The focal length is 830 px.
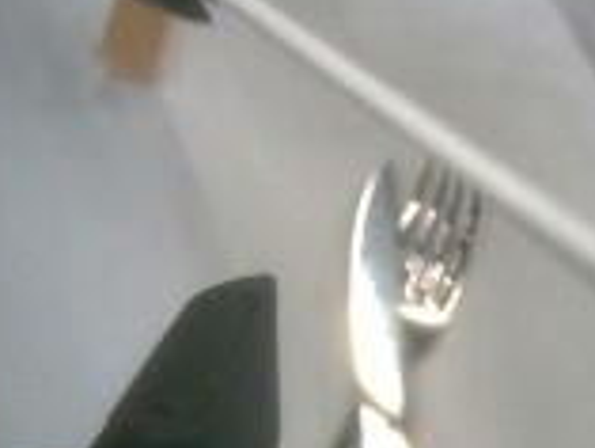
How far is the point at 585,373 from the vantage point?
0.757 feet

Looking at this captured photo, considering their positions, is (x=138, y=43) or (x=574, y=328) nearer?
(x=574, y=328)

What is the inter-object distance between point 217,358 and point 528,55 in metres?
0.22

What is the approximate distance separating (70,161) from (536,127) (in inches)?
5.84

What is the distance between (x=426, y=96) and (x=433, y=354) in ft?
0.29

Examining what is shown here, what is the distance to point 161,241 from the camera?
0.25 meters

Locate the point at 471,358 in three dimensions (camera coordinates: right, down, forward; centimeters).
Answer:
(5.1, 3.9, 23.4)

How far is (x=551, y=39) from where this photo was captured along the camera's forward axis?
11.02 inches

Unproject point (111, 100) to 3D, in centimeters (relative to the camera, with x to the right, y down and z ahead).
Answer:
(-5.8, -3.9, 27.5)

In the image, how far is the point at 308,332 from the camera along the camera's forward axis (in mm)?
240

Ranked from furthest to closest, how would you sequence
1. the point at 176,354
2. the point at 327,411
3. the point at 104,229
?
the point at 104,229, the point at 327,411, the point at 176,354

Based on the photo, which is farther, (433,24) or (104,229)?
(433,24)

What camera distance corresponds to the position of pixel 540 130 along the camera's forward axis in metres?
0.27

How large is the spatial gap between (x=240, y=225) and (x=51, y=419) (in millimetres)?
77

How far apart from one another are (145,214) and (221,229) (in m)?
0.02

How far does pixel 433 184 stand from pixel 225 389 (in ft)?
0.61

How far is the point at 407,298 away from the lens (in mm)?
239

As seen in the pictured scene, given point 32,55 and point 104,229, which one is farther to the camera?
point 32,55

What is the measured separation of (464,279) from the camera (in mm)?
244

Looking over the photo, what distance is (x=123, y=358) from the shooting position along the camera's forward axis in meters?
0.24

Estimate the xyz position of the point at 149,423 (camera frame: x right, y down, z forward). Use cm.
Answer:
(-1.3, 1.8, 7.3)

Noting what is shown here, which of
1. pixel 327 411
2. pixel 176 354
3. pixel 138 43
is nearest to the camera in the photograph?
pixel 176 354

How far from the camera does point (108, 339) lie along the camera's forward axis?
24.1 cm
